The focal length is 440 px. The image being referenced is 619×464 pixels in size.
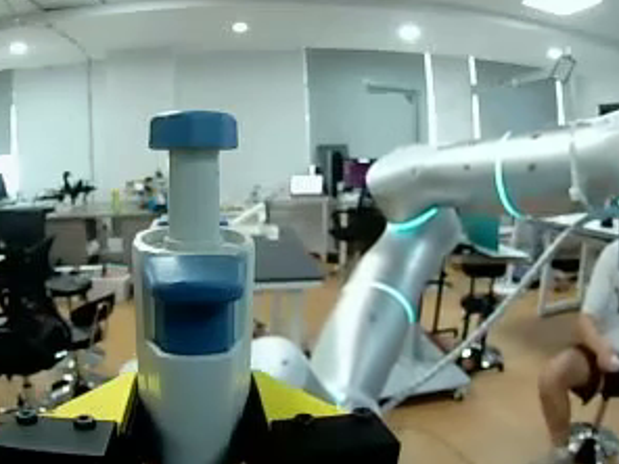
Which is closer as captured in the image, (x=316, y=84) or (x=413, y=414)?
(x=413, y=414)

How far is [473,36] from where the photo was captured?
4420 millimetres

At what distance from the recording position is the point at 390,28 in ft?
13.865

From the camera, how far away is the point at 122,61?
454.0cm

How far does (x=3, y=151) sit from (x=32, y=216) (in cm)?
230.9

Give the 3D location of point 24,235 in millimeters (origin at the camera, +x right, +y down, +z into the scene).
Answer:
(-2250, 47, 3017)

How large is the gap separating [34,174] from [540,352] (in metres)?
5.521

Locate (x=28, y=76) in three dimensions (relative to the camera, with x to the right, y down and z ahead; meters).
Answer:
(-3.357, -1.942, 4.400)

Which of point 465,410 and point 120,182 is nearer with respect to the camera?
point 465,410

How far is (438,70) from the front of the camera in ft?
18.243

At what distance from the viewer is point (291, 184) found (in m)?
5.140

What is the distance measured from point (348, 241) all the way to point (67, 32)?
3.477 m

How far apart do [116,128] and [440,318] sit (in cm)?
395.8

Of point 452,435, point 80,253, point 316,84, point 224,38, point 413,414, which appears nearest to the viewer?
point 452,435

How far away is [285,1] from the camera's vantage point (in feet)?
11.218

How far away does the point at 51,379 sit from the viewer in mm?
2092

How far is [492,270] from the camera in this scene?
267.6 cm
